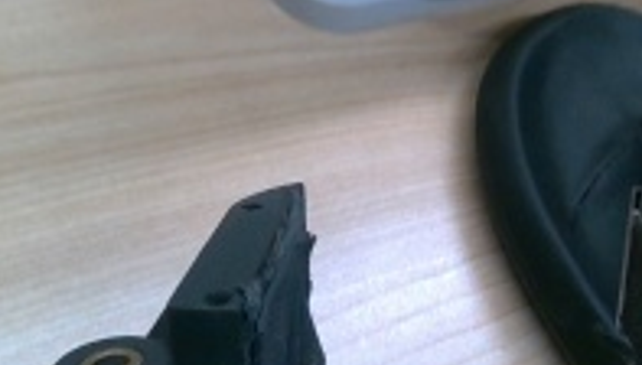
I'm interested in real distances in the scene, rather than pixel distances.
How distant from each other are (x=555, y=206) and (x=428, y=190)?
0.039m

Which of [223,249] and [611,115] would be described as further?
[611,115]

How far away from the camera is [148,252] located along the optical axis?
185mm

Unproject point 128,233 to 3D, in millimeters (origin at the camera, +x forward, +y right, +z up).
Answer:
(186, -48, -13)

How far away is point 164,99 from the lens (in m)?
0.209

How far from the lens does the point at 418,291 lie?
194 mm

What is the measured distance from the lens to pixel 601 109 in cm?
22.2

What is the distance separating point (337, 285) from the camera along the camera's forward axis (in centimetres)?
19.0

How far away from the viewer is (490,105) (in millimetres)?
214

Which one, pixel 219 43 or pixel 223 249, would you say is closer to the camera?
pixel 223 249

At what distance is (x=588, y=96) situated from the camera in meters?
0.222

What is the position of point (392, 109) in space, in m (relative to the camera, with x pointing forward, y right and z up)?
(0.225, 0.023, 0.023)

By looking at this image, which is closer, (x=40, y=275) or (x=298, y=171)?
(x=40, y=275)

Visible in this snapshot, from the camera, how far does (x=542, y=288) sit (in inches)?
7.36

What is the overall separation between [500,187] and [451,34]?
7.1 cm

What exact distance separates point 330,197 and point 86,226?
0.213ft

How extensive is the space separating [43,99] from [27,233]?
0.040 meters

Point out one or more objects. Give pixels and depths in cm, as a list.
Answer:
- flip-flop (588, 118): 21.8 cm
